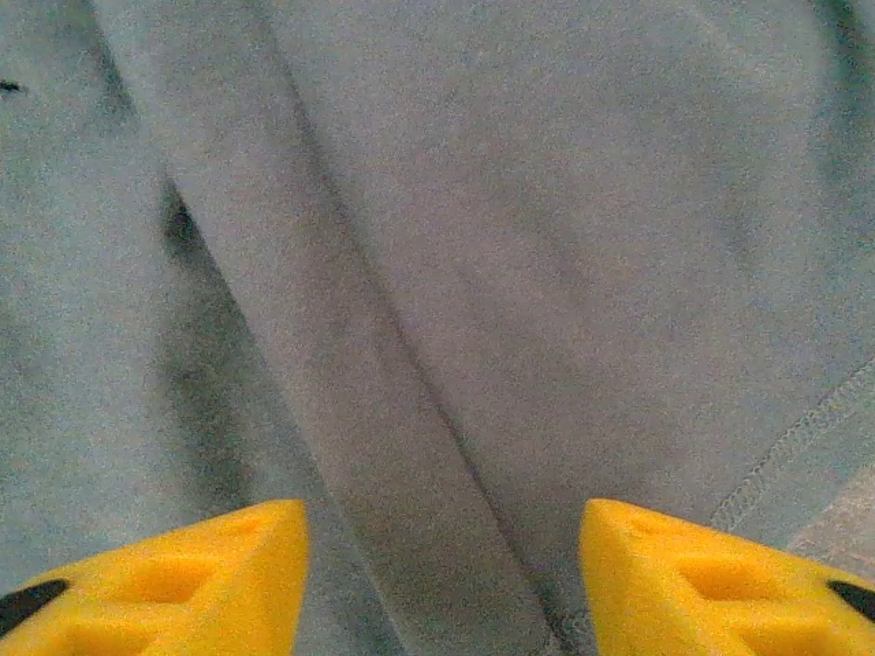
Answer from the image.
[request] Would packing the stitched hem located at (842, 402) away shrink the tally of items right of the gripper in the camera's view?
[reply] Yes.
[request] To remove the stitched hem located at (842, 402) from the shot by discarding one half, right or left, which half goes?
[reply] Right.
